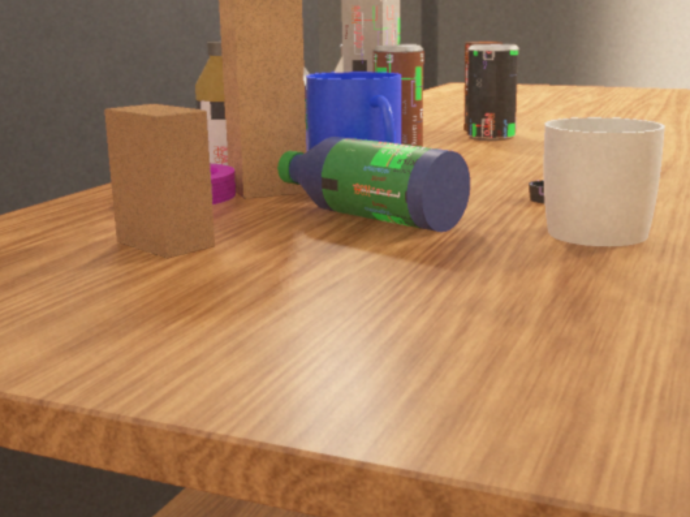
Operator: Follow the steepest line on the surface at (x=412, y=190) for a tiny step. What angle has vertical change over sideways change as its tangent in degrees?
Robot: 82
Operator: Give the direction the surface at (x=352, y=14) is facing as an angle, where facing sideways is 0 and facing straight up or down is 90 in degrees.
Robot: 0
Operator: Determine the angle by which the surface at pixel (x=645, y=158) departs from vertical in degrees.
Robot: 1
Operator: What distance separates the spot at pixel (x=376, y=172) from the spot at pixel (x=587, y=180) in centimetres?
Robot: 17
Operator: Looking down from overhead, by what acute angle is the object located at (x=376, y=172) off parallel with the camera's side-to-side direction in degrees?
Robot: 43
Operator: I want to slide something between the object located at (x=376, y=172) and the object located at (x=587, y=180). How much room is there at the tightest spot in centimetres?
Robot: 6
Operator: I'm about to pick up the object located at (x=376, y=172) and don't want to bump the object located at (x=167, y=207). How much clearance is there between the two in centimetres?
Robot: 11
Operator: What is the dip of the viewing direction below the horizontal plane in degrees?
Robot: 16
